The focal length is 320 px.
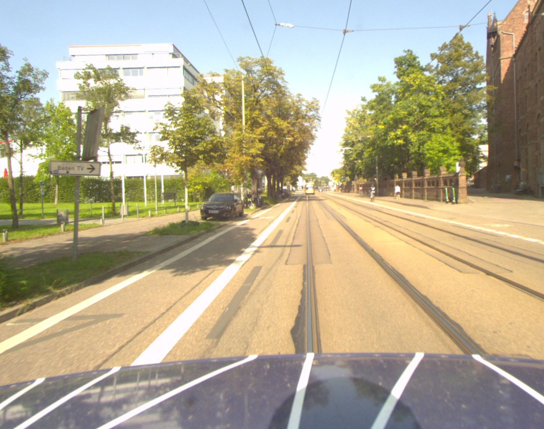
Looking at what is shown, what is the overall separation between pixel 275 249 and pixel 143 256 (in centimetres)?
345

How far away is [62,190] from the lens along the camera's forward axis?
42973mm

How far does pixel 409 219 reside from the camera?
14982 mm

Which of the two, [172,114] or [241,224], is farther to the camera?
[241,224]

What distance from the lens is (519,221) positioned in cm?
1279

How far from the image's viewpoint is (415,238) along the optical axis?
32.0ft

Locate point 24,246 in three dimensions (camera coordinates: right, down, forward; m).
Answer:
(-7.66, 0.94, 11.34)

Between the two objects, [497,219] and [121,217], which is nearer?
[497,219]

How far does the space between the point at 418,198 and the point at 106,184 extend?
36.6m

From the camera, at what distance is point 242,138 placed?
76.3 ft

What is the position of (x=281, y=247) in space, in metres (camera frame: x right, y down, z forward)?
(0.35, 0.93, 9.45)

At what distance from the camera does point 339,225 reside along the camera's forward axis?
14029 millimetres

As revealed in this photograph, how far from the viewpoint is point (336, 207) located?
25.7 metres

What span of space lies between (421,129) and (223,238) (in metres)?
37.0

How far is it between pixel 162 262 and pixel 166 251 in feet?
3.66

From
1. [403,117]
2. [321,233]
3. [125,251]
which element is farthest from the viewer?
[403,117]

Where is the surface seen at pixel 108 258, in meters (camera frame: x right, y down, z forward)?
(-4.07, 1.09, 8.95)

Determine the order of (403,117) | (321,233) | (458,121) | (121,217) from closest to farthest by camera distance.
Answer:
(321,233), (121,217), (403,117), (458,121)

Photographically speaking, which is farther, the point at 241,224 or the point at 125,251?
the point at 241,224

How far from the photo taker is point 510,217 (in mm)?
14002

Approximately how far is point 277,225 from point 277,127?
57.8ft

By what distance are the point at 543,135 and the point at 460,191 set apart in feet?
56.9

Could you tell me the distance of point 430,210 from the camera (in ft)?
69.1
